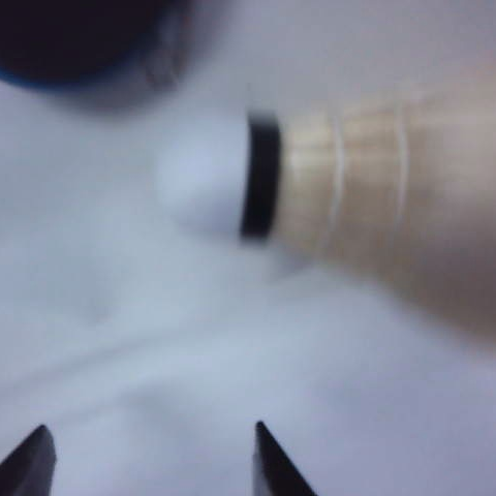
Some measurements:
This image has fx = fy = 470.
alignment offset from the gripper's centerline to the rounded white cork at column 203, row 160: 0.8 centimetres right and 4.0 centimetres up.
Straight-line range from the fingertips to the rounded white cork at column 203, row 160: 6.2 centimetres.
